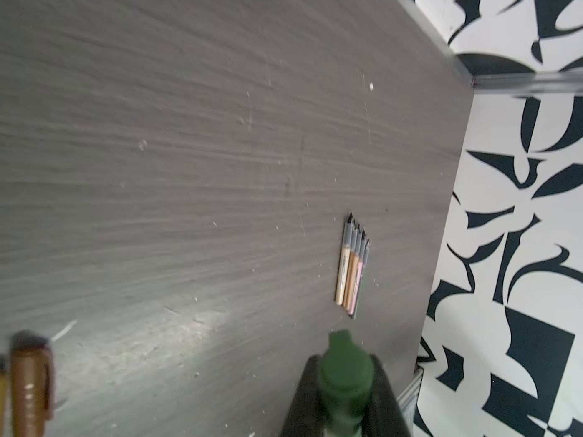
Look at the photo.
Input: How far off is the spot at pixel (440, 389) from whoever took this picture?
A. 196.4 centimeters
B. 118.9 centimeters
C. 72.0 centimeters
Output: C. 72.0 centimeters
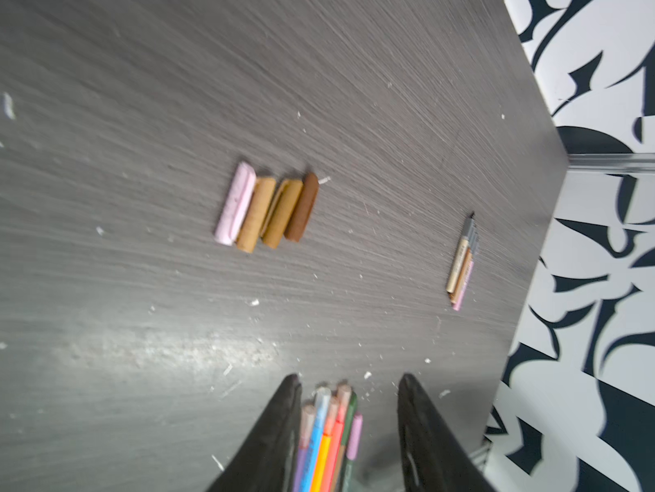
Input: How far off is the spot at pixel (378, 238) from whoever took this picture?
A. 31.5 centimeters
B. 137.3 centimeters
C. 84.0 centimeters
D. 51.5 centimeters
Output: A. 31.5 centimeters
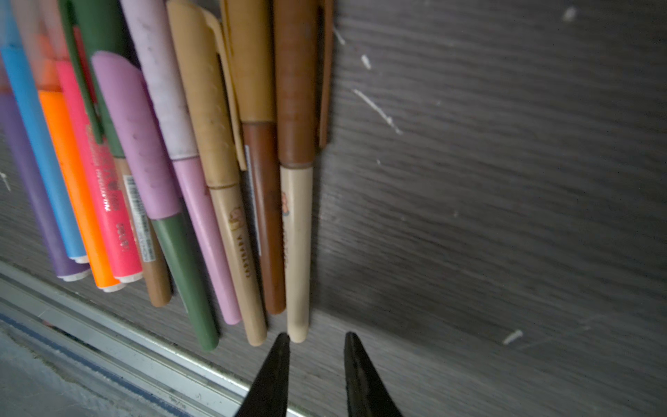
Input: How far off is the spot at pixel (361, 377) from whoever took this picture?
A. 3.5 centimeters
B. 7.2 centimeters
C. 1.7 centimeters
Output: B. 7.2 centimeters
